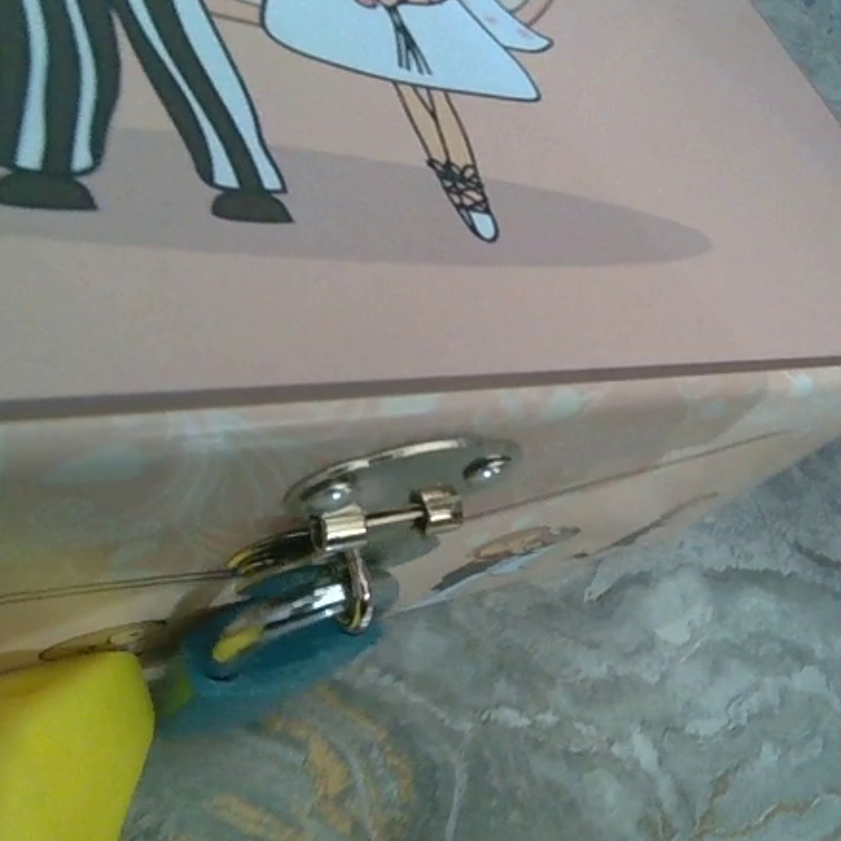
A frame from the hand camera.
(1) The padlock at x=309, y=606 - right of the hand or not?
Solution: Nope
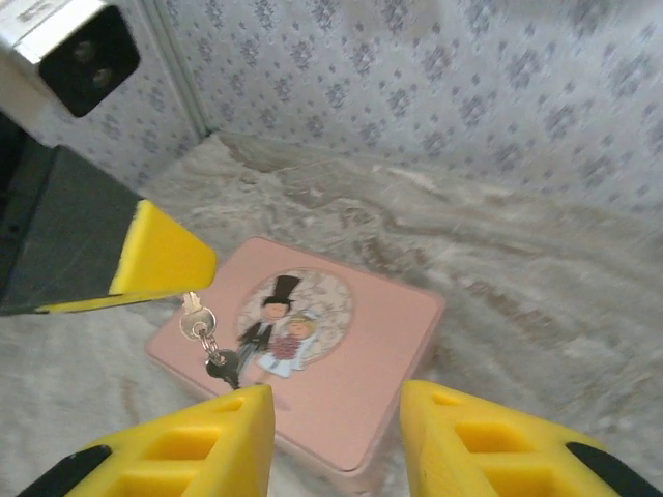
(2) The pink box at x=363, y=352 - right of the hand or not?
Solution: Yep
